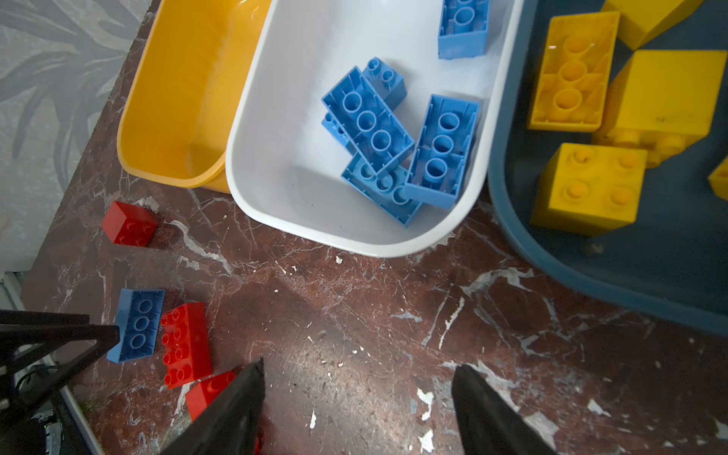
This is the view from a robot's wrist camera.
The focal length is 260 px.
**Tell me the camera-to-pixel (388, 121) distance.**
About 17.6 cm

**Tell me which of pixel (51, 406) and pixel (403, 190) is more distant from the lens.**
Pixel (51, 406)

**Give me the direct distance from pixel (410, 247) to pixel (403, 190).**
About 7.1 cm

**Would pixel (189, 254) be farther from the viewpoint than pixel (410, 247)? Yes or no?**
Yes

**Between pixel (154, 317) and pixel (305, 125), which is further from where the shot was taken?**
Pixel (154, 317)

